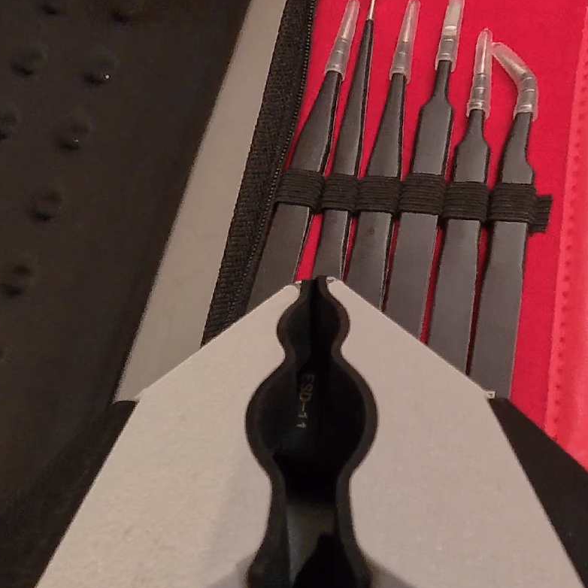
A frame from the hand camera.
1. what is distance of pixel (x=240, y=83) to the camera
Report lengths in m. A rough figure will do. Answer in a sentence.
The depth is 0.19 meters.
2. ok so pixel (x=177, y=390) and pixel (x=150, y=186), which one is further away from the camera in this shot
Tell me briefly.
Looks like pixel (x=150, y=186).
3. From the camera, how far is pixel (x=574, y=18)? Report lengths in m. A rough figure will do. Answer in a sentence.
It's roughly 0.17 meters from the lens.
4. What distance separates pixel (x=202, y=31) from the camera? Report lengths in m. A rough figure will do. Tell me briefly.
0.19 meters from the camera.
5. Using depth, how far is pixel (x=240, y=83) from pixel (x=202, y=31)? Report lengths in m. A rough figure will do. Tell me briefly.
Just about 0.02 meters.
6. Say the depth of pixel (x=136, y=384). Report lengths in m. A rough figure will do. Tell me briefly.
Depth: 0.17 meters.
